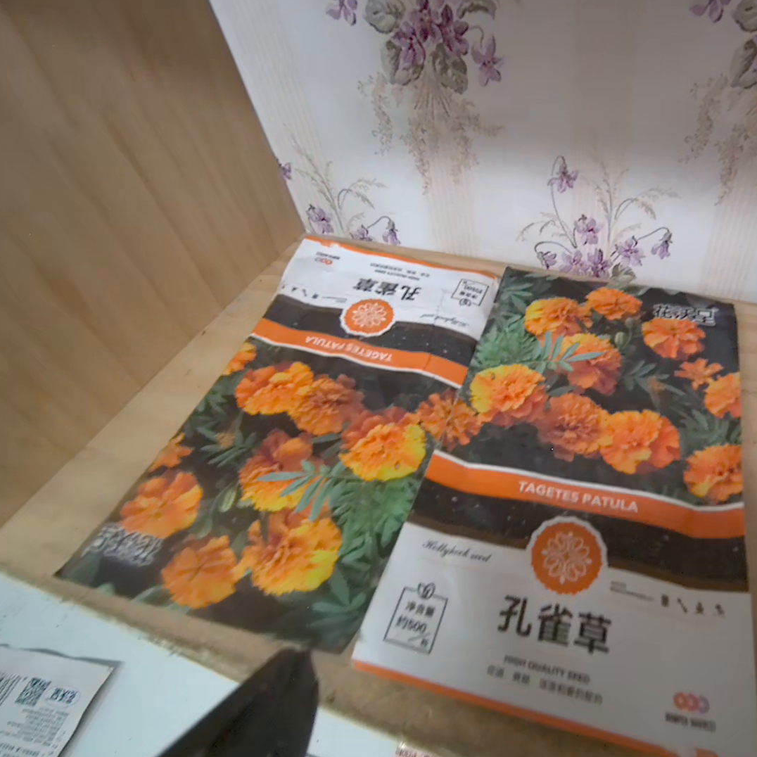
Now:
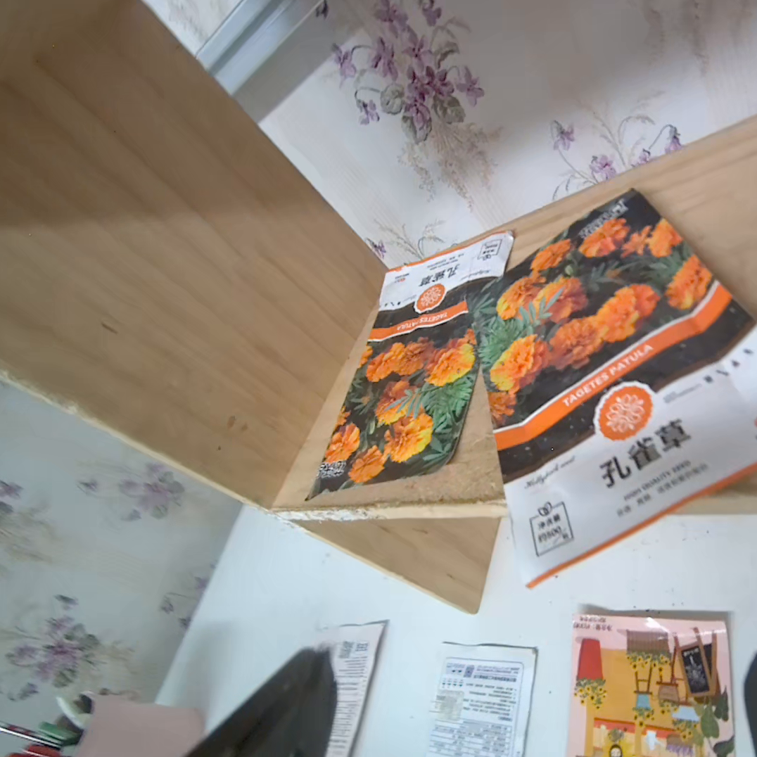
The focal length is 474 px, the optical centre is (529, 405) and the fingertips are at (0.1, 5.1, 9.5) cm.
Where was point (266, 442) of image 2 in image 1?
[2, 440]
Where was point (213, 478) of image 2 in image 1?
out of view
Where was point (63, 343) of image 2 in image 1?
out of view
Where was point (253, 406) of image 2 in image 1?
out of view
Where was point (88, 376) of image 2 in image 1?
out of view
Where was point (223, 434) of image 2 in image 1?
out of view
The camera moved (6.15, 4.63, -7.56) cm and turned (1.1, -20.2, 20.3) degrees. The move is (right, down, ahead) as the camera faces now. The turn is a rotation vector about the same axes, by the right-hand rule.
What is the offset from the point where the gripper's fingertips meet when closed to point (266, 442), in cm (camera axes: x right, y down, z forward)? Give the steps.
In image 1: (2, 440)
Lens distortion: small
With the camera's turn undone = (2, 440) rotated by (-1.1, 20.2, -20.3) degrees = (308, 553)
Parallax in y = 553 - 442 = 111 px
Pixels from centre = 553 - 405 = 148 px
Depth = (focal length * move down - pixels from centre * move ahead) / parallax = (474 * 4.63 - 148 * (-7.56)) / 111 = (2194.62 - (-1118.88)) / 111 = 3313.5 / 111 = 29.9 cm
Right of the camera = (x - centre x) * depth / focal length = (266 - 529) * 29.9 / 474 = -16.6 cm
Down from the camera = (y - centre y) * depth / focal length = (442 - 405) * 29.9 / 474 = 2.3 cm
Offset = (right, down, depth) - fingertips = (-16.6, 2.3, 29.9) - (0.1, 5.1, 9.5) = (-16.7, -2.8, 20.4) cm
Would closing now pinch that exact spot? no
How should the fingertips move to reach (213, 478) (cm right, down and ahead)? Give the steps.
In image 1: out of view, so can't triangulate
Depth: about 26.7 cm
Right of the camera: about -17.9 cm
Down from the camera: about 3.8 cm
Offset = (right, down, depth) - fingertips = (-17.9, 3.8, 26.7) - (0.1, 5.1, 9.5) = (-18.0, -1.3, 17.2) cm
Would closing now pinch that exact spot? no
